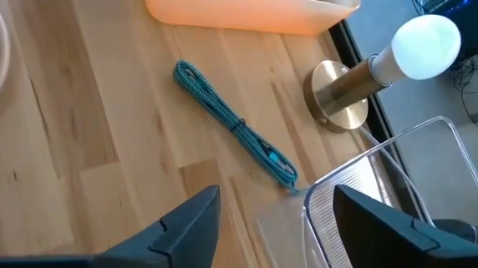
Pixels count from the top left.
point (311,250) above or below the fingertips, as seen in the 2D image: below
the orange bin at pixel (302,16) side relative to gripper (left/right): right
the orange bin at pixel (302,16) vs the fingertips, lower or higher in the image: higher
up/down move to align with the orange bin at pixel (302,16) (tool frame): 93 mm up
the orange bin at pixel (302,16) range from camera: 325 mm
